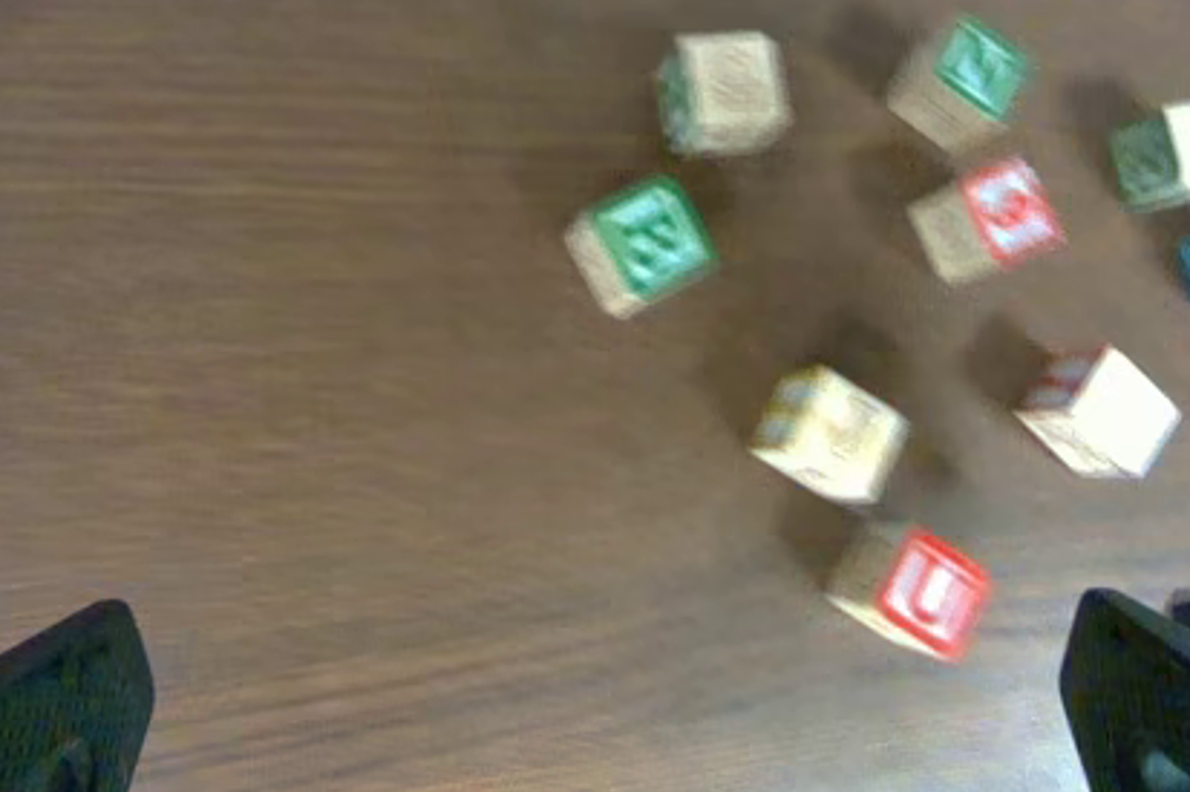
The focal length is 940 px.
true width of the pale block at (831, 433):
4.4 cm.
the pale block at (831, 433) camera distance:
28.8 cm.
